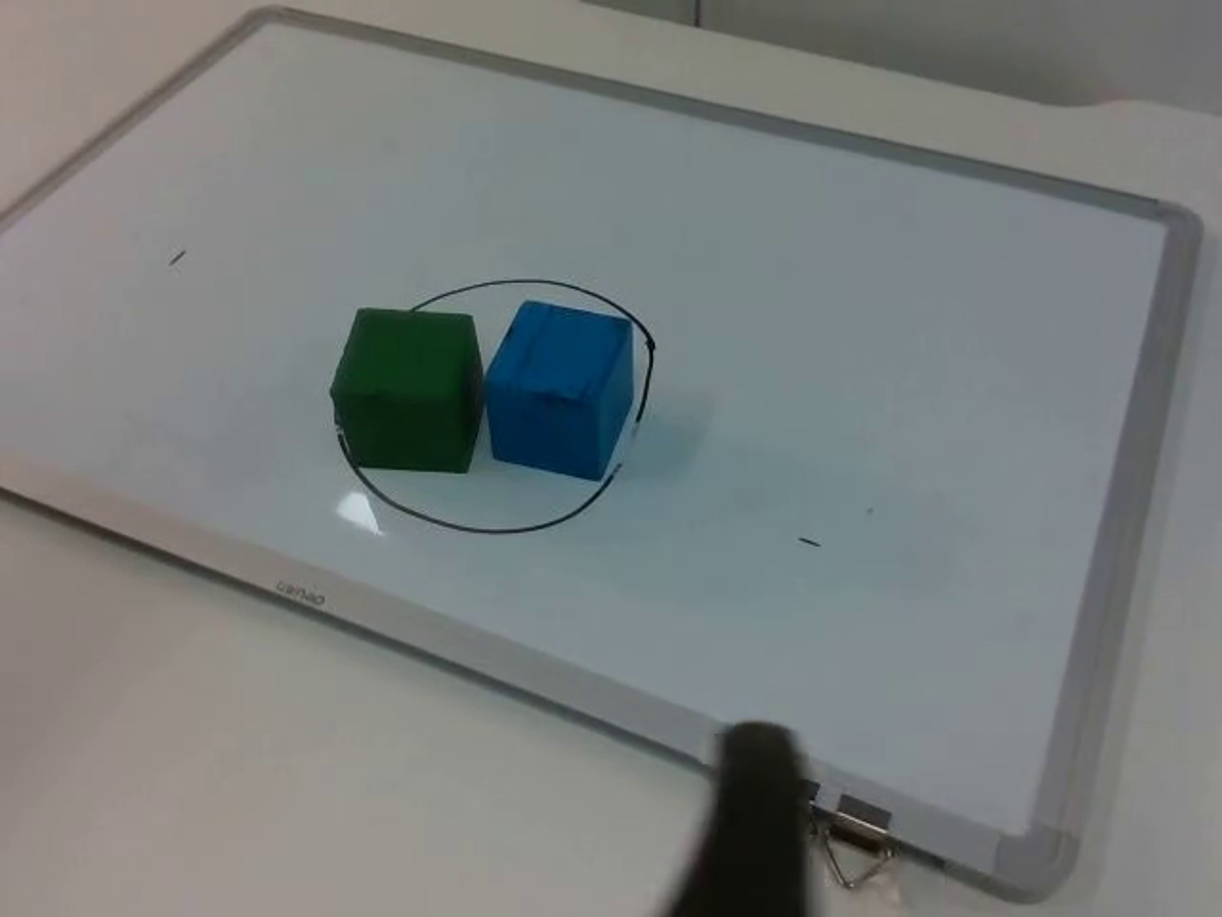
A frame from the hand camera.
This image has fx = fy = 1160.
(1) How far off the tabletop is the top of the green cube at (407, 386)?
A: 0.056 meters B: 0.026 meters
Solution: A
